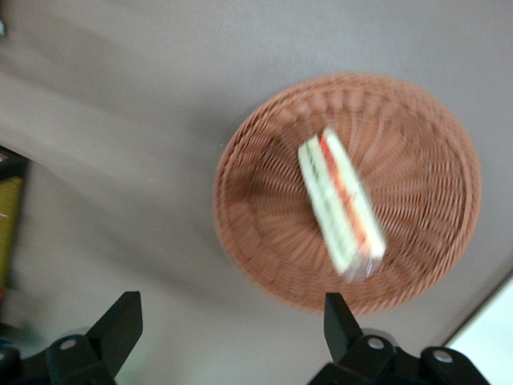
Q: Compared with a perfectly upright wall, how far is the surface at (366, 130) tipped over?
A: 88 deg.
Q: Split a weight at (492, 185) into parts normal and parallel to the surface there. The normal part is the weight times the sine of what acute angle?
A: 90 deg.
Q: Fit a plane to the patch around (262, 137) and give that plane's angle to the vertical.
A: 28 deg.
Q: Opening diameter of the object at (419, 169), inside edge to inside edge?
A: 27.3 centimeters.
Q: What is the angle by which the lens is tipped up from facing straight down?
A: 20 deg.
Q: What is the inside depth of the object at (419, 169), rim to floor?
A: 4.7 centimeters.
